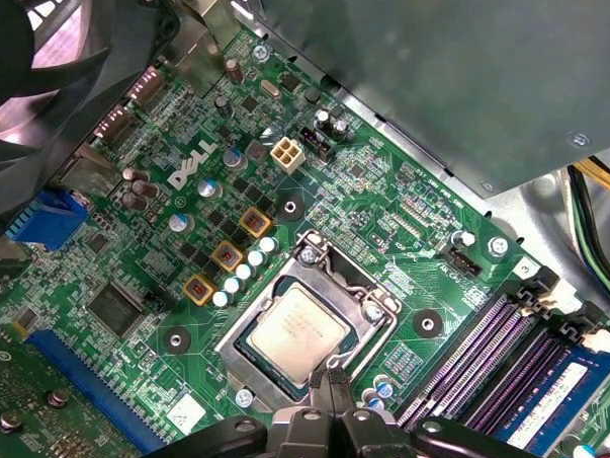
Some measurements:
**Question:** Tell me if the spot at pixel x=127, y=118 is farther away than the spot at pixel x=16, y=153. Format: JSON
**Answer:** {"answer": true}

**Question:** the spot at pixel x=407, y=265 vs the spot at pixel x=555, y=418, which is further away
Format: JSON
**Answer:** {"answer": "spot at pixel x=407, y=265"}

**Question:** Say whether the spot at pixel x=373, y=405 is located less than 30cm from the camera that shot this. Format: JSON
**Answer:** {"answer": true}

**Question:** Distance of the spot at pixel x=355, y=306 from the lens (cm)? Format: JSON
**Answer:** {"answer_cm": 16.4}

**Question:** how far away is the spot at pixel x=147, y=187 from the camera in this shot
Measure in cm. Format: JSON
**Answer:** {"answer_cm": 17.1}

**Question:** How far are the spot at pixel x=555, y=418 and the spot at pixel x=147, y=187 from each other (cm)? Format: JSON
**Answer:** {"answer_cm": 17.8}

